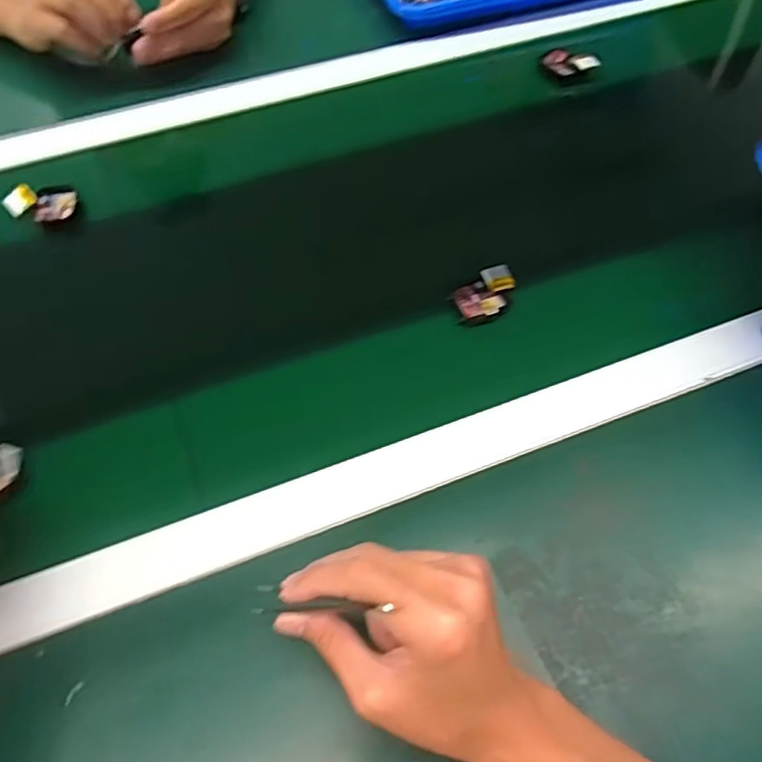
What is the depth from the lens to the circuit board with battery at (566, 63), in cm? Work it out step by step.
Edge pixels: (539, 59), (597, 71)
Real size parallel to the image plane ≈ 6.2 cm
Size in pixels = √((597 − 539)² + (71 − 59)²) = 59 px
Focal length ≈ 620 px
Distance = focal length × real size ÷ size in pixels = 620 × 6.2 ÷ 59 = 65.2 cm
